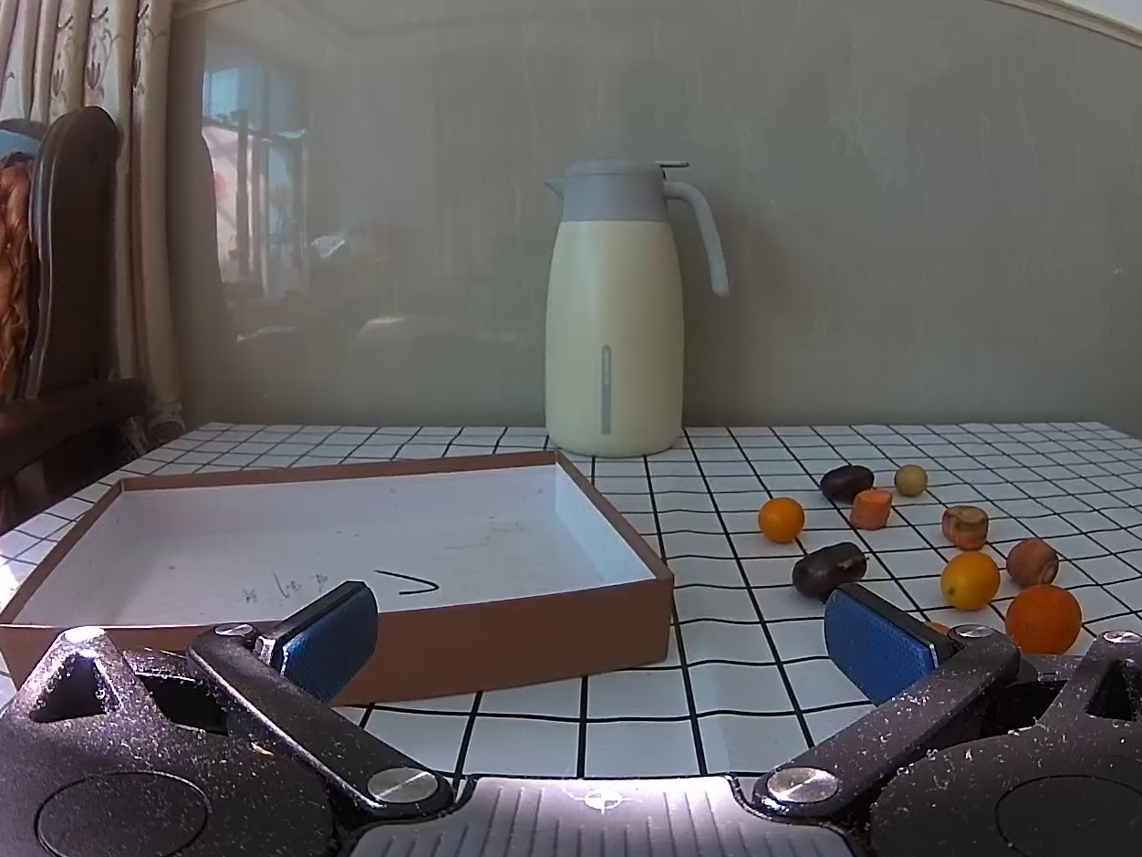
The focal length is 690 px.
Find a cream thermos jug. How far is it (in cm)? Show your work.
Location: (613, 308)
Opposite edges: (637, 161), (637, 456)
Size in pixels = 456 - 161 = 295 px
Physical size: about 26.9 cm
Depth = focal length * physical size / size in pixels = 690 * 26.9 / 295 = 62.9 cm
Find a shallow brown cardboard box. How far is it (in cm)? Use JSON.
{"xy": [329, 541], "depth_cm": 42.9}
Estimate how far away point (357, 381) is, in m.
0.759
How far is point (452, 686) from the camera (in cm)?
28.4
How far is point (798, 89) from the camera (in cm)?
67.8
